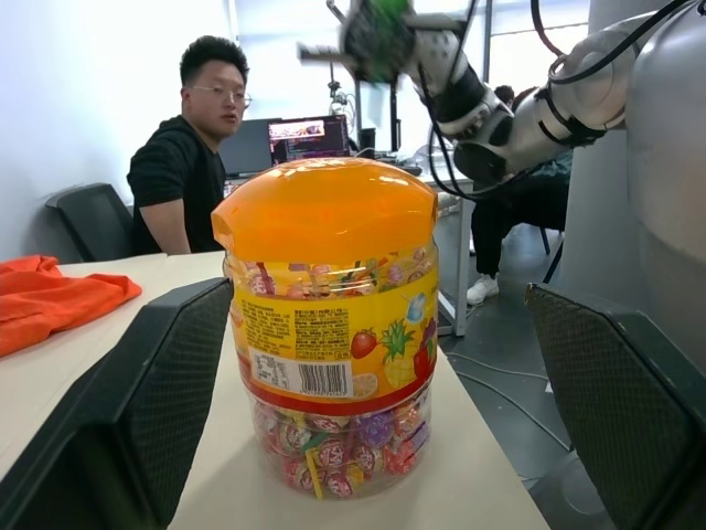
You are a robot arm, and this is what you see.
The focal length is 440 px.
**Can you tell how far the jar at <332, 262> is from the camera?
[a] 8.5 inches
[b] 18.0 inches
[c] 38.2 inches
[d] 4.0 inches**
a

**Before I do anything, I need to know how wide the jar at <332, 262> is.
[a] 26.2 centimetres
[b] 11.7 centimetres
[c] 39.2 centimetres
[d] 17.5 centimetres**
b

